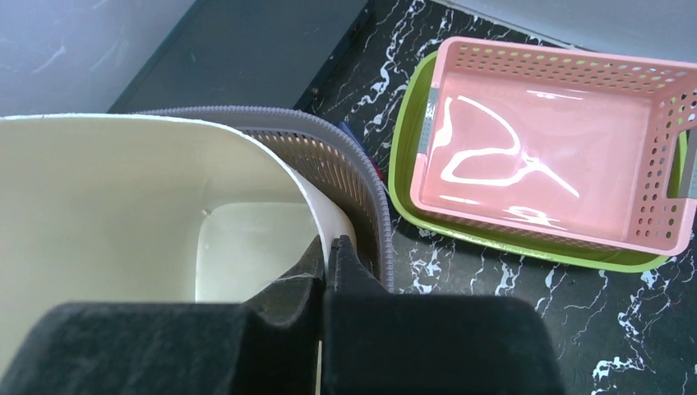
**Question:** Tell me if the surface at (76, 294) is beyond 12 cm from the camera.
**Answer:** Yes

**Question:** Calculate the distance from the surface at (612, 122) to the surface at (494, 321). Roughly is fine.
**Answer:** Around 56 cm

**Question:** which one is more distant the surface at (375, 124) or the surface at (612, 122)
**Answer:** The surface at (375, 124)

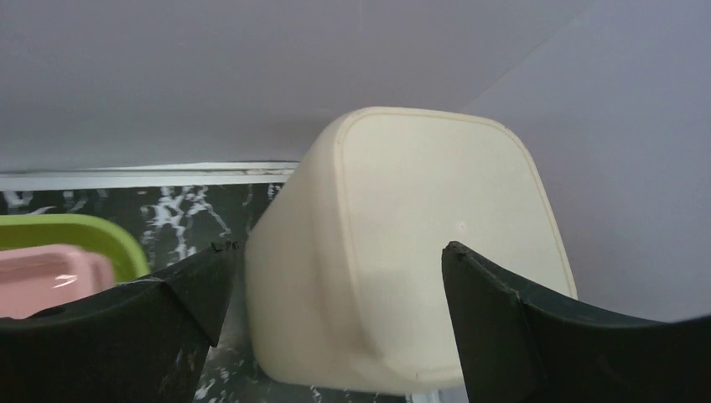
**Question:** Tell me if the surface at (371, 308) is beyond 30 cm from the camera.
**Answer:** No

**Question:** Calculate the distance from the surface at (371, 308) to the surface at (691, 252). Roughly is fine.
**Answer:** Around 22 cm

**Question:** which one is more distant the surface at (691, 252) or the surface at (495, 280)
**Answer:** The surface at (691, 252)

